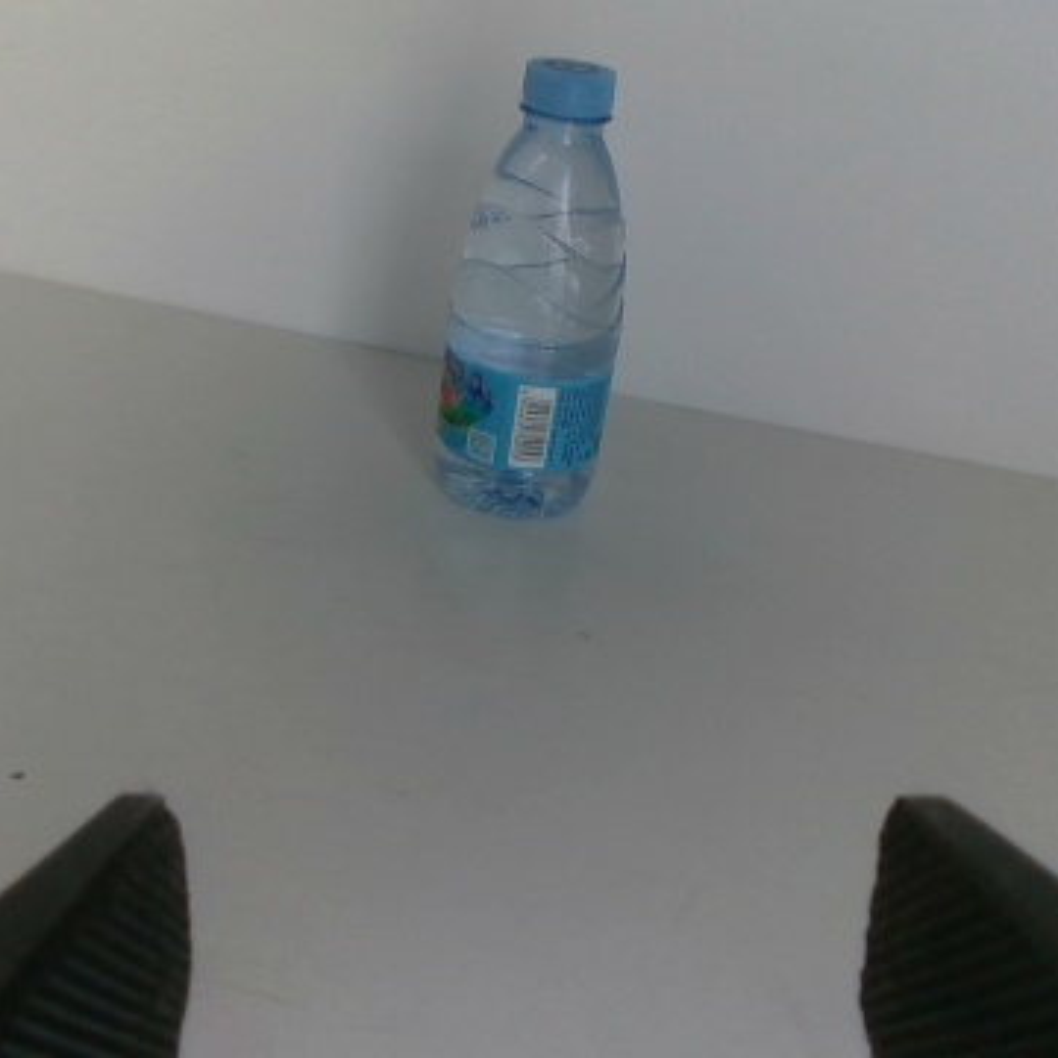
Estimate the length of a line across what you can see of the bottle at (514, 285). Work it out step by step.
True size ≈ 6.1 cm
Edge pixels: (457, 278), (620, 298)
Apparent size = √((620 − 457)² + (298 − 278)²) = 164 px
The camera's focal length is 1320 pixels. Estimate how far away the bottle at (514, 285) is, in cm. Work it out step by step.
Distance from the camera = focal length × true size / apparent size = 1320 × 6.1 / 164 = 49.1 cm
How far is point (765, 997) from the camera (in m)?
0.322
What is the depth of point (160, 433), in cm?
55.5
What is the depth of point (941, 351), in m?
0.607
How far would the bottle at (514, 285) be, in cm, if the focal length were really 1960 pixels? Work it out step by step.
Distance from the camera = focal length × true size / apparent size = 1960 × 6.1 / 164 = 72.9 cm
